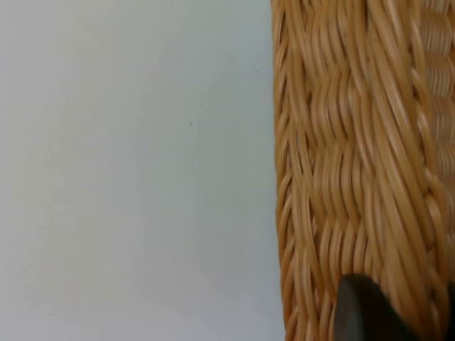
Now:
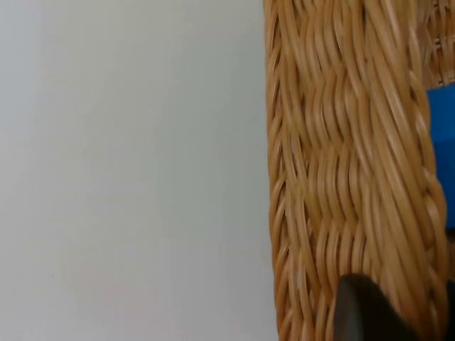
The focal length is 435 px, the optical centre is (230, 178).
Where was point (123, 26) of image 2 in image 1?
[59, 40]
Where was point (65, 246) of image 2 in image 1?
[7, 246]
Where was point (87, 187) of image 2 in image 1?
[28, 190]
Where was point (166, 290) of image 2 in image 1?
[107, 284]
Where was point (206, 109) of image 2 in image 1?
[143, 114]
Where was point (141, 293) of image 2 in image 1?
[84, 287]
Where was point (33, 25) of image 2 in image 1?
out of view
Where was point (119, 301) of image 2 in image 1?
[62, 296]
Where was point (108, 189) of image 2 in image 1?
[48, 191]
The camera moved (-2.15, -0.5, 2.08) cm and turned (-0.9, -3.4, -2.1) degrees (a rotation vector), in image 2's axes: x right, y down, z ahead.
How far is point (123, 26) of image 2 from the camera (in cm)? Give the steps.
Same point in image 1: (59, 40)
Lens distortion: small
With the camera's turn undone = (59, 40) rotated by (0.9, 3.4, 2.1) degrees = (93, 30)
Shift in x = 93 - 123 = -30 px
Pixels from centre = 93 - 230 = -137 px
Depth = (focal length × move right - pixels from centre × move ahead) / shift = (435 × (-2.15) - (-137) × 2.08) / (-30) = (-935.25 - (-284.96)) / (-30) = -650.29 / (-30) = 21.7 cm
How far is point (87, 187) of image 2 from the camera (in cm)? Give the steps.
Same point in image 1: (28, 190)
Lens distortion: small
With the camera's turn undone = (28, 190) rotated by (0.9, 3.4, 2.1) degrees = (58, 176)
Shift in x = 58 - 87 = -29 px
Pixels from centre = 58 - 230 = -172 px
Depth = (focal length × move right - pixels from centre × move ahead) / shift = (435 × (-2.15) - (-172) × 2.08) / (-29) = (-935.25 - (-357.76)) / (-29) = -577.49 / (-29) = 19.9 cm
